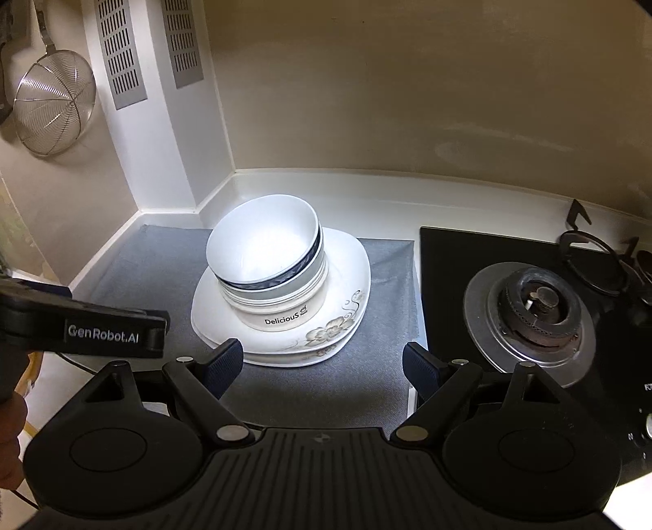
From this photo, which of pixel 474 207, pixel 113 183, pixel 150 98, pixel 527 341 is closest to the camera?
pixel 527 341

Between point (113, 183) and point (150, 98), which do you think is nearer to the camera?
point (150, 98)

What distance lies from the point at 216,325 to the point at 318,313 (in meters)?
0.117

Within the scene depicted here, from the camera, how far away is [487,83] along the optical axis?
0.372 metres

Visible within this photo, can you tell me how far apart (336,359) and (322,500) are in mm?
286

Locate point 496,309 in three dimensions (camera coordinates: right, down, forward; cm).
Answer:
(21.7, 4.9, 33.0)

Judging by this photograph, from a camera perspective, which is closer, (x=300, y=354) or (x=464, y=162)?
(x=300, y=354)

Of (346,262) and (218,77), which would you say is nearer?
(346,262)

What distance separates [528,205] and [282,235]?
0.475 meters

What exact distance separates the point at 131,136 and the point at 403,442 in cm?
55.3

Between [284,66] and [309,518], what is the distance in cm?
55.4

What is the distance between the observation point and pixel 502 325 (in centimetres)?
31.2

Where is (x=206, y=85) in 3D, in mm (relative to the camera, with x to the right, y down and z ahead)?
(-205, -332, 445)

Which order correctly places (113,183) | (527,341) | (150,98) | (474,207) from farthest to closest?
(474,207)
(113,183)
(150,98)
(527,341)

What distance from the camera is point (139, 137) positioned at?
407 mm

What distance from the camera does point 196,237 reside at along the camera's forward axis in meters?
0.493

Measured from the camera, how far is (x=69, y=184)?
1.125ft

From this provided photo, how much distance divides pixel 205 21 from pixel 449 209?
22.56 inches

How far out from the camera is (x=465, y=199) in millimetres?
513

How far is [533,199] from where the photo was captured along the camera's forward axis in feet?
1.537

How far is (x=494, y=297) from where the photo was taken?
34.6 centimetres

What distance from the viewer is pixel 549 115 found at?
0.366 m

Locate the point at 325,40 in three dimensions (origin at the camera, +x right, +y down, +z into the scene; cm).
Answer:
(0.7, -37.0, 38.8)
